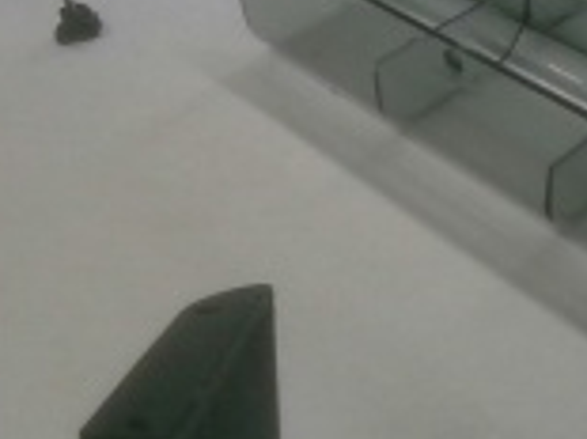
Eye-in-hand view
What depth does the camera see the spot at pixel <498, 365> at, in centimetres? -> The camera is 18.0 centimetres from the spot at pixel <498, 365>.
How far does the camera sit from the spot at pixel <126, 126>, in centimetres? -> 25.8 centimetres or so.
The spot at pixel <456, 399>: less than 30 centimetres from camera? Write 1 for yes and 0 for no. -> 1
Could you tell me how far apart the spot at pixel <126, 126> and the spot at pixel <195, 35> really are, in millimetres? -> Estimated: 48 millimetres.
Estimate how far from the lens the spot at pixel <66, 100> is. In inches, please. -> It's about 10.7 inches away.
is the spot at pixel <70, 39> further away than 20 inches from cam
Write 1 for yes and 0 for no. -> 0
